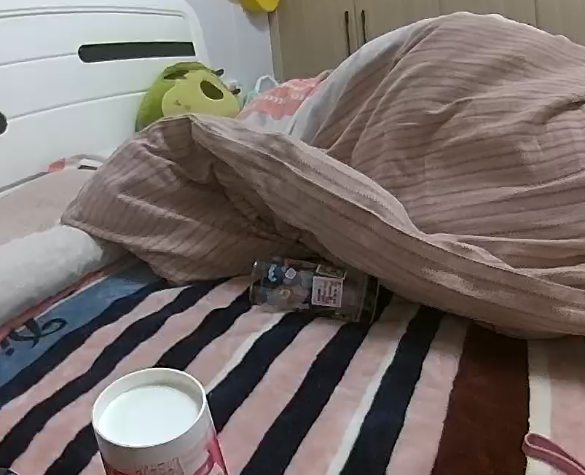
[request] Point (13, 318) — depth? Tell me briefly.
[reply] Point (13, 318) is at a depth of 45.7 centimeters.
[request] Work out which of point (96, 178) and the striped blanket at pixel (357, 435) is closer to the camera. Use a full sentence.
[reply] In the comparison between point (96, 178) and the striped blanket at pixel (357, 435), the closer to the camera is the striped blanket at pixel (357, 435).
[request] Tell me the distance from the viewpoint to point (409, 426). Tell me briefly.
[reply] Point (409, 426) has a depth from the camera of 33.0 centimeters.
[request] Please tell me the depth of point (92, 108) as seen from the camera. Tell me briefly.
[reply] Point (92, 108) has a depth from the camera of 108.5 centimeters.
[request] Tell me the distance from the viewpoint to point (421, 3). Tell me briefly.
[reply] Measured from the camera, point (421, 3) is 186.8 centimeters away.
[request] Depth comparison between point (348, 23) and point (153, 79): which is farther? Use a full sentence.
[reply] Of point (348, 23) and point (153, 79), the one farther from the camera is point (348, 23).
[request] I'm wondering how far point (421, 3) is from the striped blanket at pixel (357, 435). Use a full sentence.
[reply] Point (421, 3) lies at a distance from the striped blanket at pixel (357, 435) of about 209.3 centimeters.
